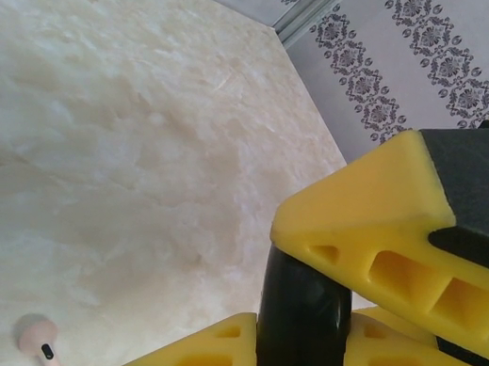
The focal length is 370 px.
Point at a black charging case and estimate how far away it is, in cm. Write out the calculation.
Pixel: (297, 340)
Opposite edges: (257, 330), (345, 344)
Apparent size = sqrt((345 - 257)^2 + (344 - 330)^2) = 89 px
Actual size: about 1.8 cm
Distance from the camera = focal length * actual size / apparent size = 370 * 1.8 / 89 = 7.5 cm
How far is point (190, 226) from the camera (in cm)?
29.3
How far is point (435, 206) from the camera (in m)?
0.061
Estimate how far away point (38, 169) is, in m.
0.221
